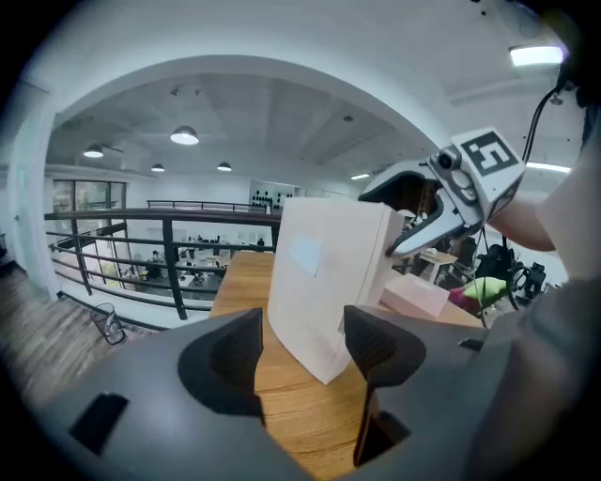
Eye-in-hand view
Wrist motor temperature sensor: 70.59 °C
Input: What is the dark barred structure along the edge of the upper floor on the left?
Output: A metal railing
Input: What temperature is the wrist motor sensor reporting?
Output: The wrist motor sensor is reporting 70.59 °C.
Input: Report the point-to-point distance between the box at x=324, y=271 and the surface at x=359, y=267. Use centimeters.
Output: 5.7
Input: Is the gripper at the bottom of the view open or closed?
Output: Partly open
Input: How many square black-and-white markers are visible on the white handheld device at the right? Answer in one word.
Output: One
Input: Give the depth of the surface at x=300, y=231 relative to the camera. Use centimeters.
Output: 26.0
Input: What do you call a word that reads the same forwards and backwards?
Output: A palindrome
